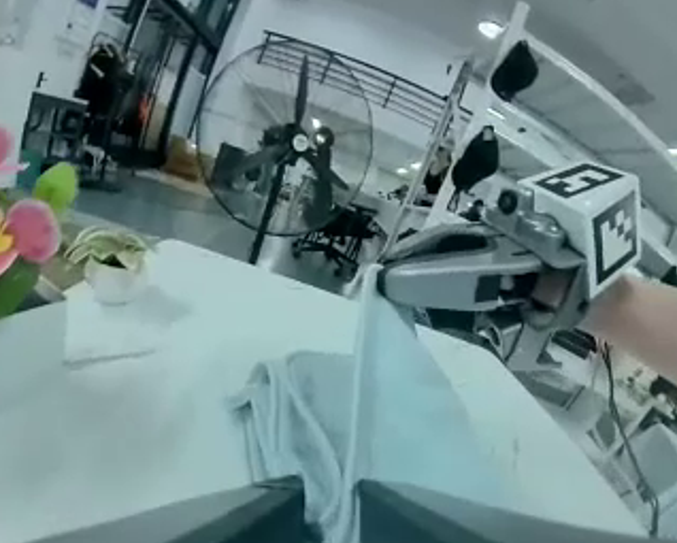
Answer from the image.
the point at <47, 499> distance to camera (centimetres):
10
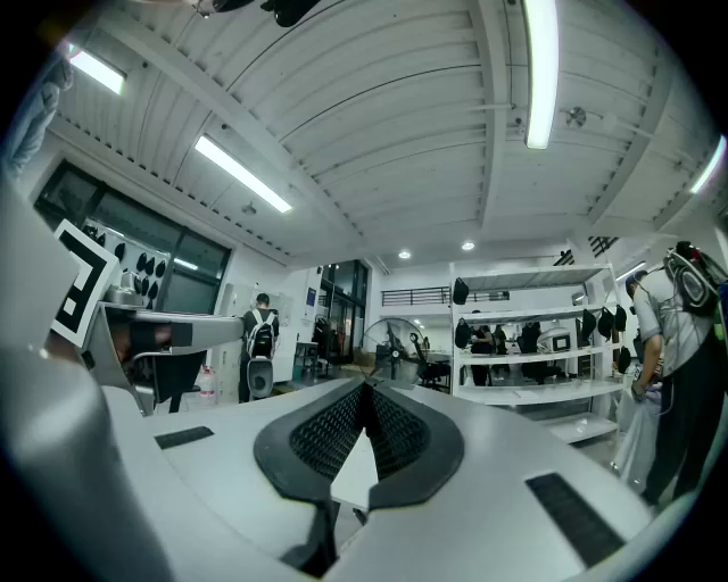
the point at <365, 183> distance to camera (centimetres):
178
